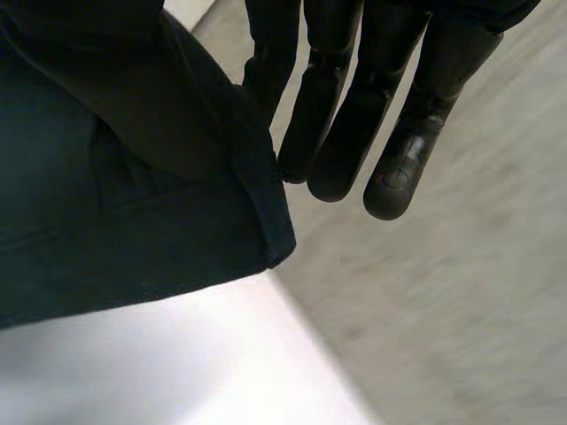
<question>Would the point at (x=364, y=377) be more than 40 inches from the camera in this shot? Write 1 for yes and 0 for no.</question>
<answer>0</answer>
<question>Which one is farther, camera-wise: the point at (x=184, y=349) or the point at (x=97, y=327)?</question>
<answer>The point at (x=184, y=349).</answer>
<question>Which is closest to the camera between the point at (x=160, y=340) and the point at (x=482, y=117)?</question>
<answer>The point at (x=160, y=340).</answer>
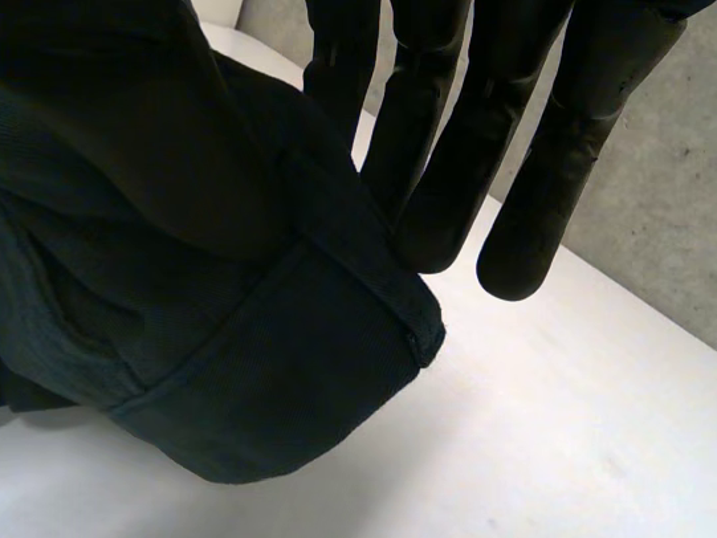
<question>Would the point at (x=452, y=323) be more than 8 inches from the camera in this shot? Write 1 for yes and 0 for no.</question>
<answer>1</answer>
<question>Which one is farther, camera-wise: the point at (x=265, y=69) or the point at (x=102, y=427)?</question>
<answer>The point at (x=265, y=69).</answer>
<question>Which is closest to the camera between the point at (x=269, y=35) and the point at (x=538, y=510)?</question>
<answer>The point at (x=538, y=510).</answer>
